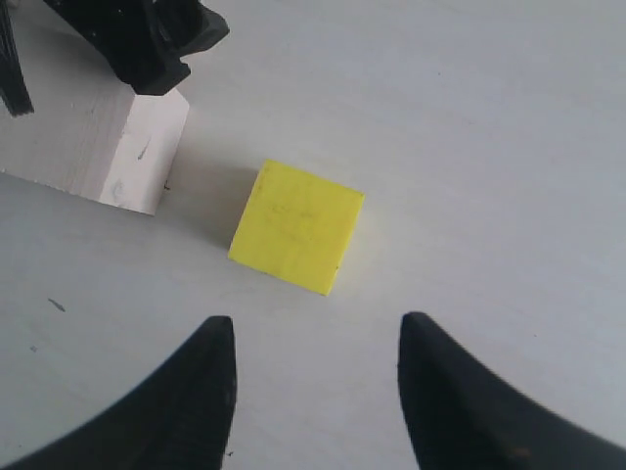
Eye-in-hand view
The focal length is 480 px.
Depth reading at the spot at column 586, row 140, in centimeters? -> 32.0cm
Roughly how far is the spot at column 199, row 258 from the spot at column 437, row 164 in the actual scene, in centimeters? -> 17.2cm
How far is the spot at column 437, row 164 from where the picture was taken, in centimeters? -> 32.3cm
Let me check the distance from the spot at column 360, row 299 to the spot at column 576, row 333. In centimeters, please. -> 13.8cm
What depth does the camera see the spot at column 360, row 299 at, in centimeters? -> 31.7cm
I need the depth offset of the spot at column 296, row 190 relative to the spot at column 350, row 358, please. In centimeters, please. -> -4.9cm
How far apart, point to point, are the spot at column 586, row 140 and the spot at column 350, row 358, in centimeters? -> 21.1cm
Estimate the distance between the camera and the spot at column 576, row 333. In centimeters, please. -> 30.9cm
